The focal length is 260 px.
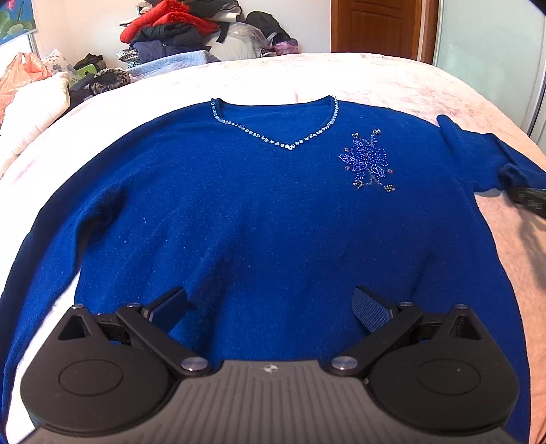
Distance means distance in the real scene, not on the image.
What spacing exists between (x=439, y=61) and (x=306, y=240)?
1515 millimetres

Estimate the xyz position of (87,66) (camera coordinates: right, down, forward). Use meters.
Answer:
(-1.711, -1.520, 1.565)

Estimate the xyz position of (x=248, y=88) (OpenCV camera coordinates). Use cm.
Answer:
(-3.9, -26.4, 42.9)

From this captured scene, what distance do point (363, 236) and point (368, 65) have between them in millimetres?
605

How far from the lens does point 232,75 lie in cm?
49.6

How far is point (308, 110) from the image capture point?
1.116 feet

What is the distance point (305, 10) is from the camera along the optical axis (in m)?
1.55

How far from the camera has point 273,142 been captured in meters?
0.29

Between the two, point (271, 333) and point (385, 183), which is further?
point (385, 183)

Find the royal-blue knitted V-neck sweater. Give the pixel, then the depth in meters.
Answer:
(256, 212), 0.215 meters

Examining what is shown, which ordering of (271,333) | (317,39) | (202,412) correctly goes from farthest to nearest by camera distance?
(317,39) → (271,333) → (202,412)

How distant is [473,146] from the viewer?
0.27 metres

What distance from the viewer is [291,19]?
5.317 ft

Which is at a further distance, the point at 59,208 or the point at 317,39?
the point at 317,39

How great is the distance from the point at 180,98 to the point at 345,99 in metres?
0.31

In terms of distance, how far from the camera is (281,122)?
31.8 cm

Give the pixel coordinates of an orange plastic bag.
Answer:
(24, 68)

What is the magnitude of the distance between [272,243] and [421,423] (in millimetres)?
165

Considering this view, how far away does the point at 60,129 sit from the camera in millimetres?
467
